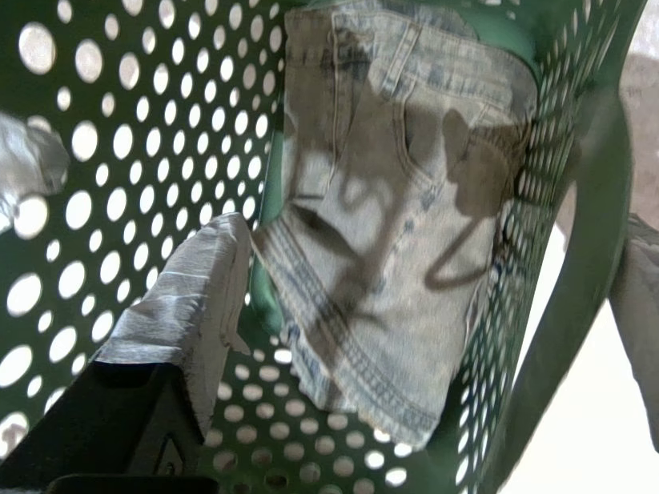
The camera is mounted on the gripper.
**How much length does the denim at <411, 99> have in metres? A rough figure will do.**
0.32 m

